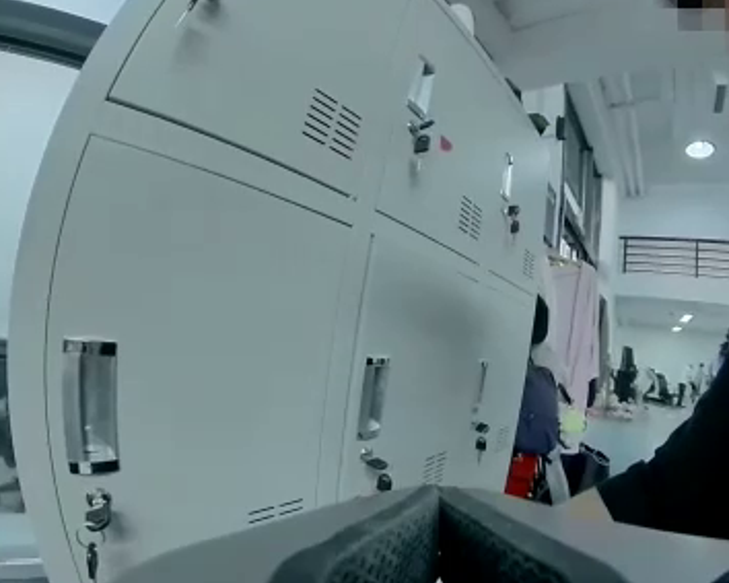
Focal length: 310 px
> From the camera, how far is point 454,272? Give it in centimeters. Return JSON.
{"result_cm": 49.4}
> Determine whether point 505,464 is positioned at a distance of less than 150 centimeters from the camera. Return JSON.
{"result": true}
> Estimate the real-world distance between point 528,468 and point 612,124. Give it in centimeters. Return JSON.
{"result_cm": 489.4}
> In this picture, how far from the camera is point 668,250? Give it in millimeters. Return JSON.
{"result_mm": 3514}
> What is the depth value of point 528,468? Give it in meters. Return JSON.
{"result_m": 1.091}
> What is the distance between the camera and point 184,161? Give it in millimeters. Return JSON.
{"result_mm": 248}
